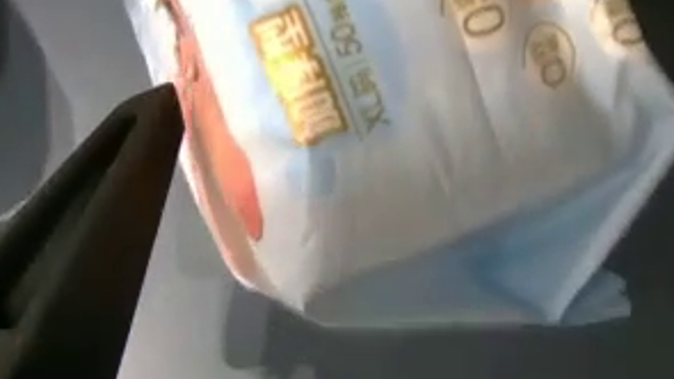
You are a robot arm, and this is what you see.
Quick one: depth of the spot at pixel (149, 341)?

About 19.9cm.

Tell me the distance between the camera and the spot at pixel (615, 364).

About 22.3cm.

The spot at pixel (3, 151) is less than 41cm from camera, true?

Yes.

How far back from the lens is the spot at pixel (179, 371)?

About 20.0cm.

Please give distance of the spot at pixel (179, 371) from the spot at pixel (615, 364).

About 12.5cm.

